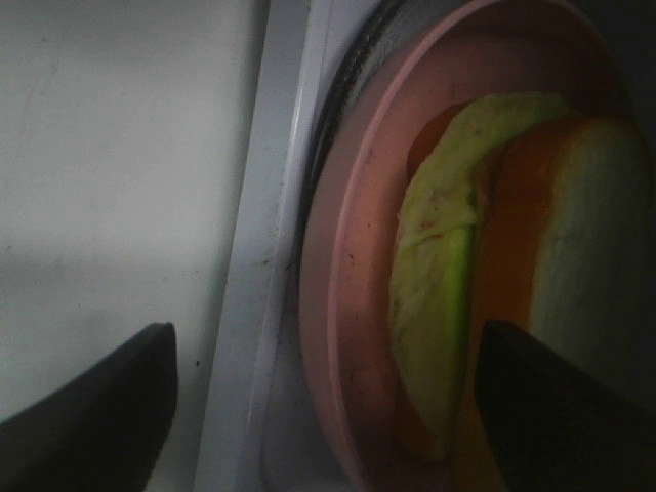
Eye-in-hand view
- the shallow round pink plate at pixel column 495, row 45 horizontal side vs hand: Right
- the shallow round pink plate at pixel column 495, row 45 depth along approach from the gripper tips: 112 millimeters
